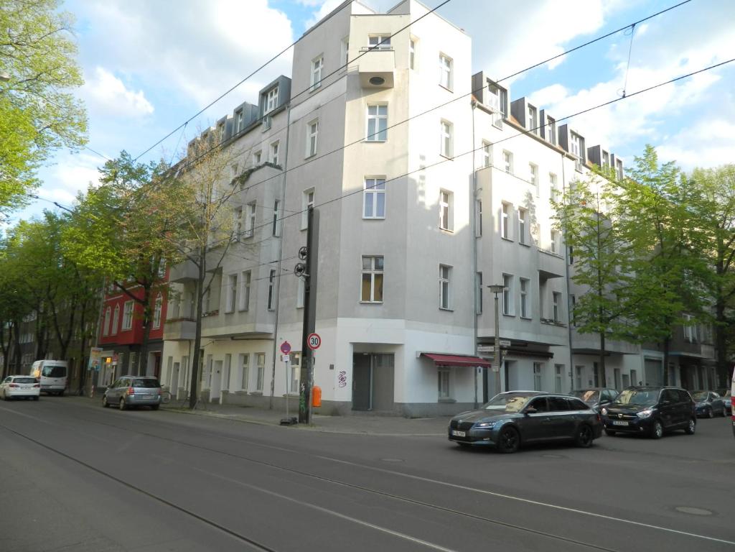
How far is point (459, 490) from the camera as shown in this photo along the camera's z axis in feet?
28.5

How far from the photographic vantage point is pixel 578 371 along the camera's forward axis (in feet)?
116

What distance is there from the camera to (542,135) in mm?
34938

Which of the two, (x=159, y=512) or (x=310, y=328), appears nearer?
(x=159, y=512)

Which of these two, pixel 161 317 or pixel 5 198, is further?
pixel 161 317

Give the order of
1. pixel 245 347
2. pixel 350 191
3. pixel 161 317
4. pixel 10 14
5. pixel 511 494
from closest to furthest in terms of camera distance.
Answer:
pixel 511 494
pixel 10 14
pixel 350 191
pixel 245 347
pixel 161 317

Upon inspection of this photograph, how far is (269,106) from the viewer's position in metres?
33.1

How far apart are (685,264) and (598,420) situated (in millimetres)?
17872

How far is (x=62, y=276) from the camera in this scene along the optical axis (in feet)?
146

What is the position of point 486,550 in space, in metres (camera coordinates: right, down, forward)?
(1.20, 2.77, 5.61)

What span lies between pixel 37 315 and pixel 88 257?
26438mm

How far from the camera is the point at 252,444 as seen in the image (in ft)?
45.9

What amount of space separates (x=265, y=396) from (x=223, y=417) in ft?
15.1

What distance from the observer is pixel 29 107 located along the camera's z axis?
57.9 feet

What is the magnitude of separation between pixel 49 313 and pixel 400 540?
60.2m

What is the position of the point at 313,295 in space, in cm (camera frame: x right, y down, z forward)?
(-209, 73, 2141)

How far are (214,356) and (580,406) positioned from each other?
23657 mm

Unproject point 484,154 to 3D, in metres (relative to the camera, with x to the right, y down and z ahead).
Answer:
(6.47, -6.71, 30.59)

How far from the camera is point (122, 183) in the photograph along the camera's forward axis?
1372 inches

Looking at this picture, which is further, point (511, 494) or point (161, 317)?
point (161, 317)

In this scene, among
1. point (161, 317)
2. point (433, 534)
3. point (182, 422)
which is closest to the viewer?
point (433, 534)

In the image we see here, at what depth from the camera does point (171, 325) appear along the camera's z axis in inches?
1435

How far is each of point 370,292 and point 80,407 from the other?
16.4m
